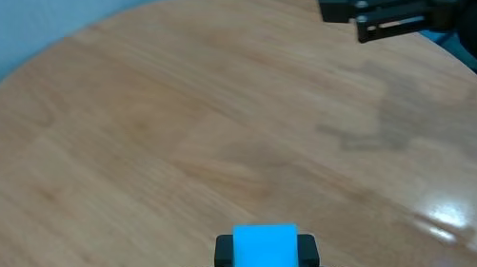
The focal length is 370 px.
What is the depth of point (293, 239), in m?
0.168
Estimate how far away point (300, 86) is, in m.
0.402
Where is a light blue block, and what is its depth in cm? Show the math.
Pixel: (267, 266)
Endpoints: (234, 262), (297, 260)
Apparent span = sqrt((297 - 234)**2 + (262 - 260)**2) = 63 px
Real span ~ 2.7 cm
Depth = focal length * real span / apparent span = 370 * 2.7 / 63 = 15.9 cm
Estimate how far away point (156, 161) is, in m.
0.361
